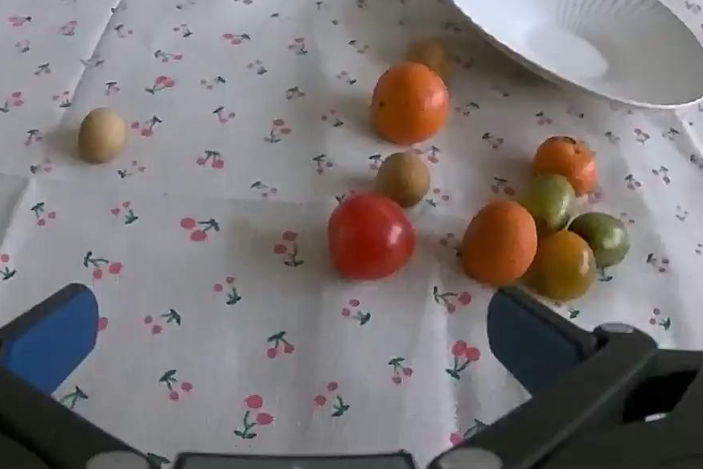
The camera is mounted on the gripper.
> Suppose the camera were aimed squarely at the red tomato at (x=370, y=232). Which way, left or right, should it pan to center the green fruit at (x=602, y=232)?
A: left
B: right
B: right
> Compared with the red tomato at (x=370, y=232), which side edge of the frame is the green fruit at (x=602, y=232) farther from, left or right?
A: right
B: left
B: left
